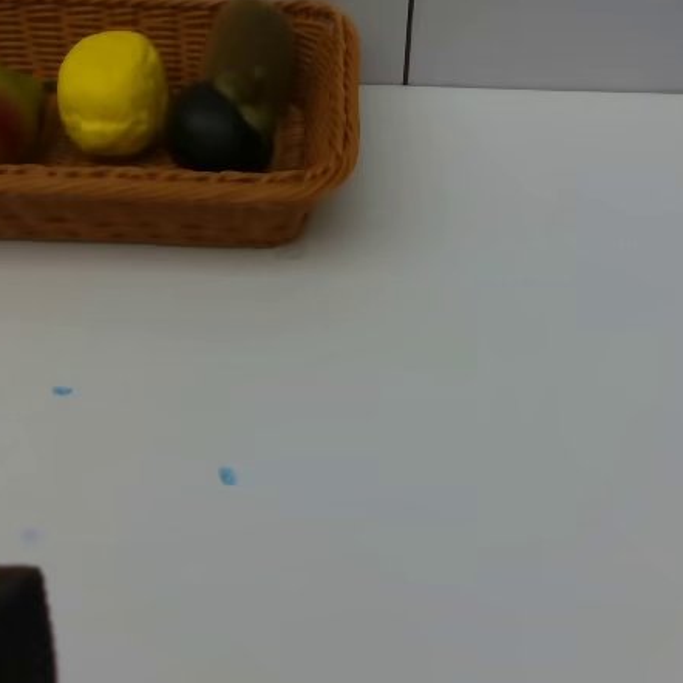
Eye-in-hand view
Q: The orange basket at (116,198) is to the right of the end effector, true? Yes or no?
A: no
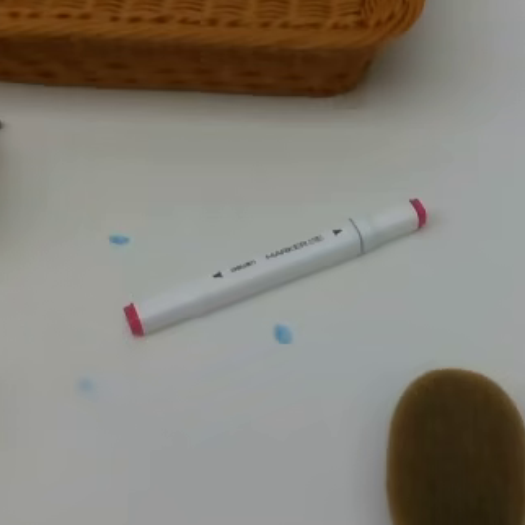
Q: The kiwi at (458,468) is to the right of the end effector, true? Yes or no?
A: yes
